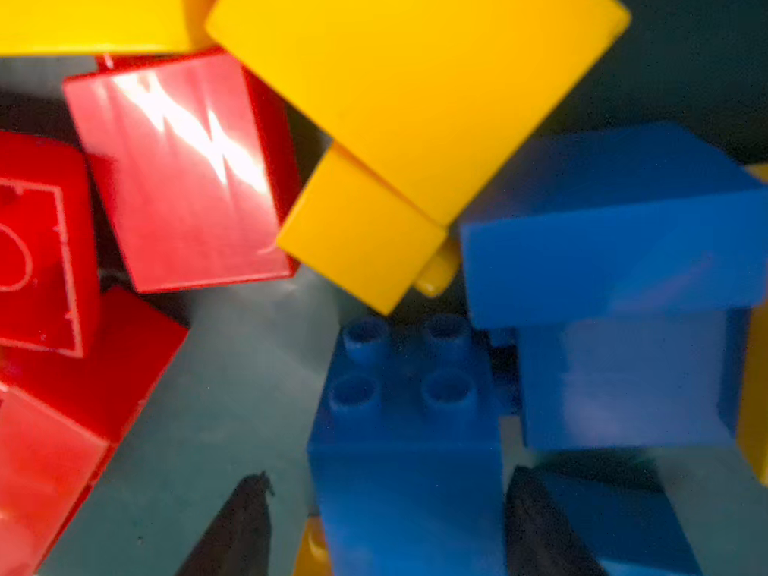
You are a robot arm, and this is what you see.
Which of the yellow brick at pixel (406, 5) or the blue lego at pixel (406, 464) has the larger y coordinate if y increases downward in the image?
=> The blue lego
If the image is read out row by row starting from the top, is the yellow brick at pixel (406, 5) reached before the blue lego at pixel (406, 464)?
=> Yes
